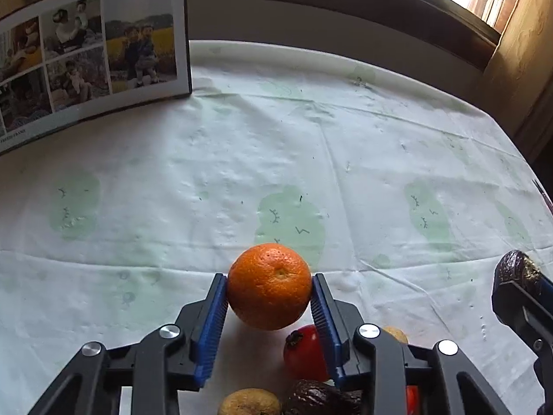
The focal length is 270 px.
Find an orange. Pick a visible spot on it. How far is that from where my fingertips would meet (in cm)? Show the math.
Where the fingertips would meet: pixel (267, 284), depth: about 13.1 cm
Orange: pixel (268, 289), depth: about 10.5 cm
Forward = object depth - fingertip depth = 10.5 - 13.1 = -2.6 cm
Right of the fingertips: about 0.1 cm
Down from the fingertips: about -0.5 cm
Distance = sqrt(forward^2 + right^2 + down^2) = sqrt((-2.6)^2 + 0.1^2 + (-0.5)^2) = 2.6 cm
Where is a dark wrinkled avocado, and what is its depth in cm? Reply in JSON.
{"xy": [326, 413], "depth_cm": 7.7}
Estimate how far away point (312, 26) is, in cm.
49.6
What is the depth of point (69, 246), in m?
0.134
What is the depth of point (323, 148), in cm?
21.7
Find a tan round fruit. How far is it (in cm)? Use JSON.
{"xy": [249, 413], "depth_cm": 8.4}
